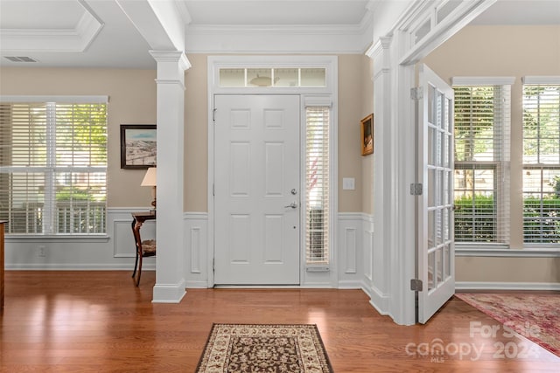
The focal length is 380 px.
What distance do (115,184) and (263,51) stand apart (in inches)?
100

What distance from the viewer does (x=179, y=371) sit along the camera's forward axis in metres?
2.22

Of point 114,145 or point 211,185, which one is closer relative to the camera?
point 211,185

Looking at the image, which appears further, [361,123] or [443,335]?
[361,123]

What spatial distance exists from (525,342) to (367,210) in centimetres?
169

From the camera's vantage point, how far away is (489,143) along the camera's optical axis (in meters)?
4.02

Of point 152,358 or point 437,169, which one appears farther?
point 437,169

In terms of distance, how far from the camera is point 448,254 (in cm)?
354

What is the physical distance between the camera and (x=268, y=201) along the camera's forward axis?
409cm

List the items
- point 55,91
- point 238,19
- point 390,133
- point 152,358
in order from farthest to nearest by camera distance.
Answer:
point 55,91 > point 238,19 > point 390,133 > point 152,358

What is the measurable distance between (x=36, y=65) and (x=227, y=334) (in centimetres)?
426

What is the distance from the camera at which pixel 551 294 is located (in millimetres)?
3836

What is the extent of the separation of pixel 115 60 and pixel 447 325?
14.9 ft

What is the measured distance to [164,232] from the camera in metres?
3.64

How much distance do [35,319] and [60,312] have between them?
8.0 inches

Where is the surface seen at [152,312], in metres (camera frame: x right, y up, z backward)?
(-1.10, -1.09, -3.29)

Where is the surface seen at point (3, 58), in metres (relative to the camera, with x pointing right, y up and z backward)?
(-3.28, 1.52, -4.51)

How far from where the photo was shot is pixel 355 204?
4.11 m

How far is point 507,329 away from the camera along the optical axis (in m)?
2.90

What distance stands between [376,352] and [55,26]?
4.49 meters

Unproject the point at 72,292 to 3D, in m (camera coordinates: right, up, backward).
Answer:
(-2.14, -1.09, -3.92)

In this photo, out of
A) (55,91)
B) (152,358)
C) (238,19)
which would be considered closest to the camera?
(152,358)

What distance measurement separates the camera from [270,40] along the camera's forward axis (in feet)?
13.4
